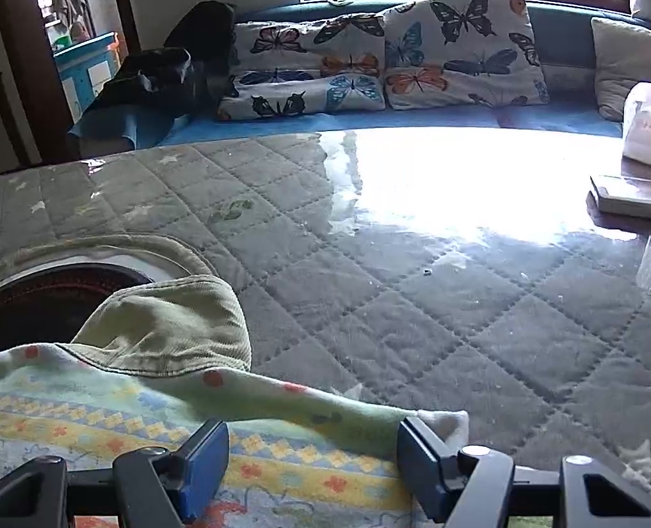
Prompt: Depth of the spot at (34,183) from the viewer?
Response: 50.3 centimetres or so.

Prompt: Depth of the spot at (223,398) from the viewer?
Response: 18.1 centimetres or so.

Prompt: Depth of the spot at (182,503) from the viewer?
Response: 8.2 centimetres or so.

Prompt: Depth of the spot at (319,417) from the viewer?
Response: 16.6 centimetres or so.

